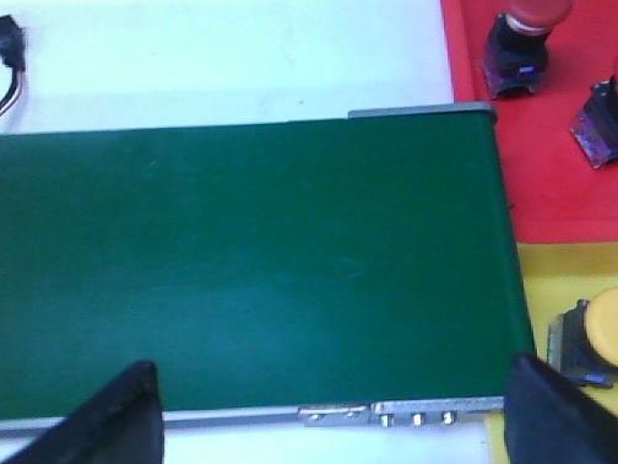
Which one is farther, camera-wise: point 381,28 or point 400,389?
point 381,28
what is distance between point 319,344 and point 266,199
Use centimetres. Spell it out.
eight centimetres
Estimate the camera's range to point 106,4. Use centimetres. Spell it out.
forty-four centimetres
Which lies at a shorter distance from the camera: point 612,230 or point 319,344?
point 319,344
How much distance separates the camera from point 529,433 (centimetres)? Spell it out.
ten centimetres
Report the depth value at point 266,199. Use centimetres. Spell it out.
thirty centimetres
